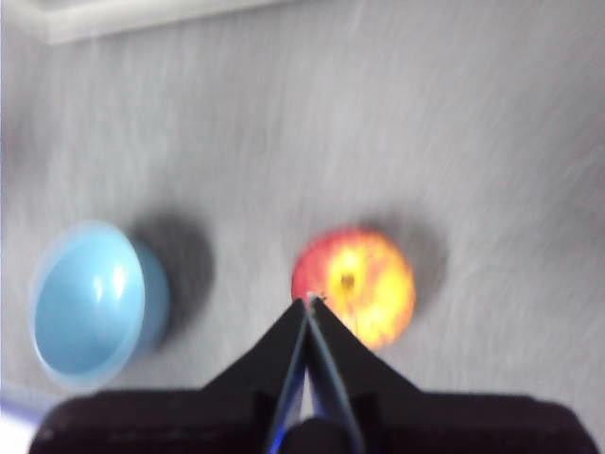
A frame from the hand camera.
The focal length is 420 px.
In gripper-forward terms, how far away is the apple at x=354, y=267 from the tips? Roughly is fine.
Close to 4 in.

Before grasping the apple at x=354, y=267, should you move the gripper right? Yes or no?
yes

